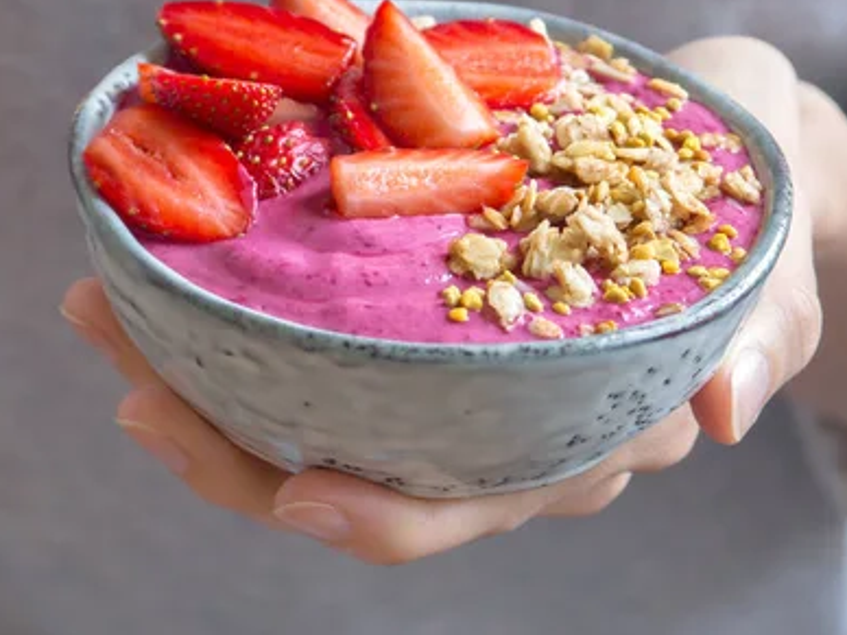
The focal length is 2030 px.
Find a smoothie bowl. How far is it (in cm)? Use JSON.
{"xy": [424, 234], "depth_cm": 34.7}
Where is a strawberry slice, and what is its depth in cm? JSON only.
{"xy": [258, 44], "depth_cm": 38.1}
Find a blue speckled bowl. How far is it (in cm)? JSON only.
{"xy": [404, 380], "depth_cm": 32.0}
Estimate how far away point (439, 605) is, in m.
0.550
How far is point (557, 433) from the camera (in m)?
0.333
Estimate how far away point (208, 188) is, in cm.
35.4
